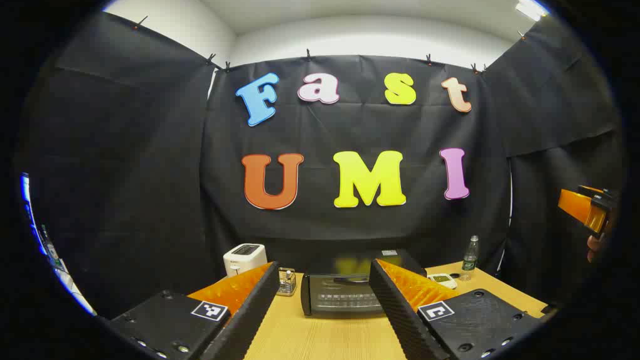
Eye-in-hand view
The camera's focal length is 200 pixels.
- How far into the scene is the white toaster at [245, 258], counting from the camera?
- About 0.592 metres.
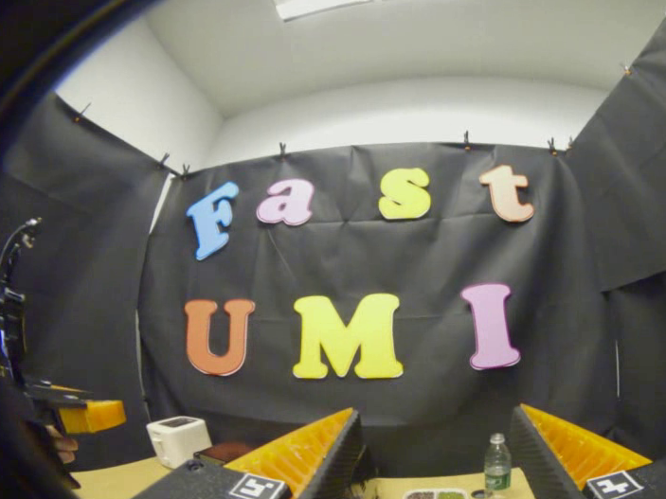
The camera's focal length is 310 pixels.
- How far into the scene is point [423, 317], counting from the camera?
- About 0.847 metres.
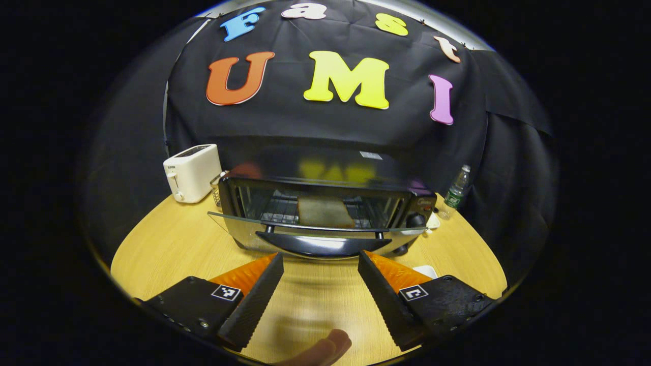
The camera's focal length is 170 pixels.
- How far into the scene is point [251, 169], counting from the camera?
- About 0.218 metres.
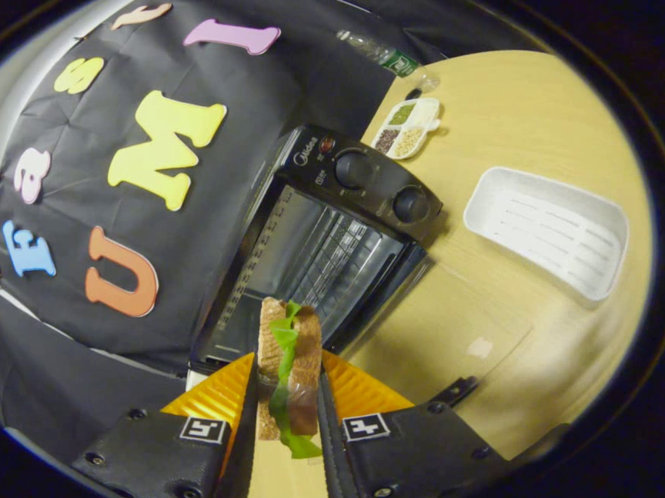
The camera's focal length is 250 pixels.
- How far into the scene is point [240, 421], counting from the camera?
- About 0.062 metres.
